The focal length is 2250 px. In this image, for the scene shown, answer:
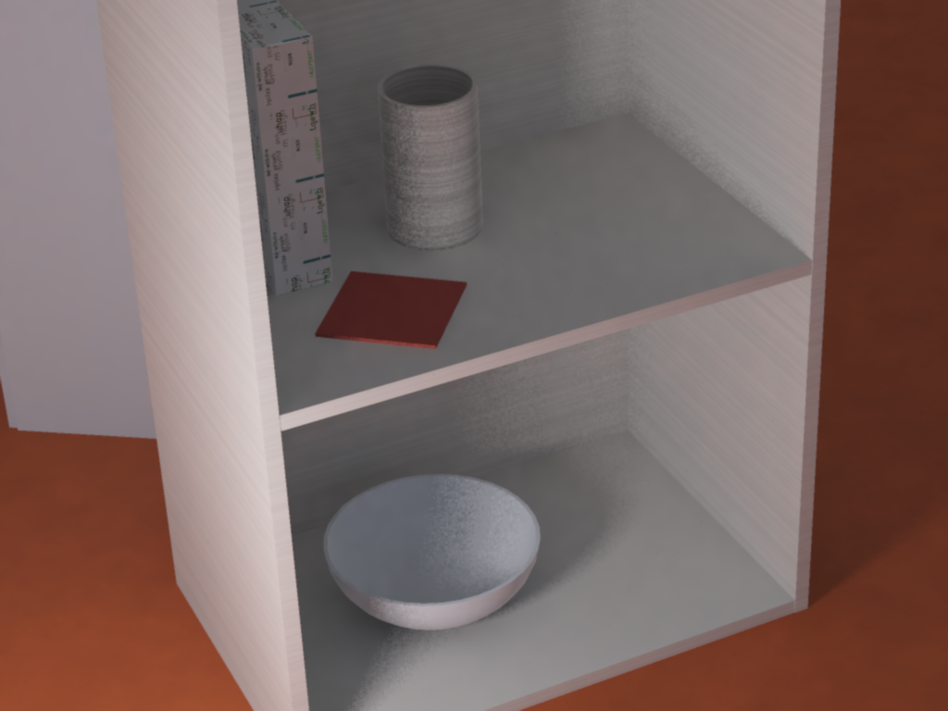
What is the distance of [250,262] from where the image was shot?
1.313 metres

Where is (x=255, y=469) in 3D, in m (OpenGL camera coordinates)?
(-0.137, -0.072, -1.416)

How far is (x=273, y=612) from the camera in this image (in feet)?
4.835

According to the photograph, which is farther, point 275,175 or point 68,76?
point 68,76

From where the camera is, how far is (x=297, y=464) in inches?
68.00

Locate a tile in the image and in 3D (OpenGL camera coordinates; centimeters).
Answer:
(392, 309), at (-5.4, 3.0, -147.2)

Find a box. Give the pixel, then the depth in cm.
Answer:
(285, 146), 144.4 cm

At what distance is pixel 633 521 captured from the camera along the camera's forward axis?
1.757 metres

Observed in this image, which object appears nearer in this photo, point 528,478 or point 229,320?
point 229,320

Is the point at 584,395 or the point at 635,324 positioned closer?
the point at 635,324

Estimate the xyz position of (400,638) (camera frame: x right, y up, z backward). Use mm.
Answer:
(-54, -208, -1648)

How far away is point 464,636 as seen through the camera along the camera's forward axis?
164.7 centimetres

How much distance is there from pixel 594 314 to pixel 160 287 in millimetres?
297

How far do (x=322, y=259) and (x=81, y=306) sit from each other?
1.333 feet

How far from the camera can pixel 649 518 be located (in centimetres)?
176.0

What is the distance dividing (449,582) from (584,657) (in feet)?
0.430

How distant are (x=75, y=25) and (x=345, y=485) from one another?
0.409 m

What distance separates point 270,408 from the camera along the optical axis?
1.371 m

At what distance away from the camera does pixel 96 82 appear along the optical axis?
5.650 feet
